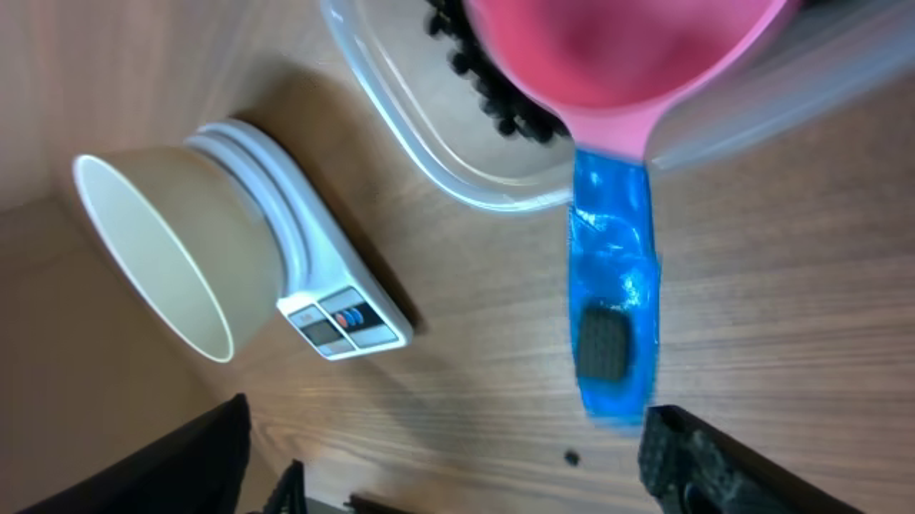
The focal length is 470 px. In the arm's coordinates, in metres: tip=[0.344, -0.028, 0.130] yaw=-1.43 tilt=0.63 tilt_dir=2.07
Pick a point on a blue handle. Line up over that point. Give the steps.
Blue handle: at (615, 269)
Going straight down, the gripper lands at: (558, 289)
Gap right in the picture ≈ 0.013 m
Gap up in the picture ≈ 0.012 m
Picture right, in the arm's axes = (cos(yaw), sin(yaw)) = (cos(-1.43), sin(-1.43)) = (0.140, -0.990)
Picture up, in the arm's axes = (-sin(yaw), cos(yaw)) = (0.990, 0.140)
Move = gap right · picture right + gap up · picture up = 0.013 · (0.140, -0.990) + 0.012 · (0.990, 0.140) = (0.014, -0.011) m
New position = tip + move = (0.344, -0.028) + (0.014, -0.011) = (0.358, -0.039) m
Distance to move = √(0.014² + (-0.011)²) = 0.018 m
Lined up before moving (within 0.02 m)? 0.018 < 0.02, so yes
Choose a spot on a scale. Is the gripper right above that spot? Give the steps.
Scale: at (335, 304)
Going straight down, the gripper lands at: (558, 289)
Gap right in the picture ≈ -0.201 m
Gap up in the picture ≈ -0.166 m
Picture right, in the arm's axes = (cos(yaw), sin(yaw)) = (cos(-1.43), sin(-1.43)) = (0.140, -0.990)
Picture up, in the arm's axes = (-sin(yaw), cos(yaw)) = (0.990, 0.140)
Move = gap right · picture right + gap up · picture up = -0.201 · (0.140, -0.990) + (-0.166) · (0.990, 0.140) = (-0.192, 0.176) m
New position = tip + move = (0.344, -0.028) + (-0.192, 0.176) = (0.152, 0.148) m
Distance to move = √((-0.192)² + 0.176²) = 0.260 m
Lined up (within 0.02 m)? 0.260 ≥ 0.02, so no
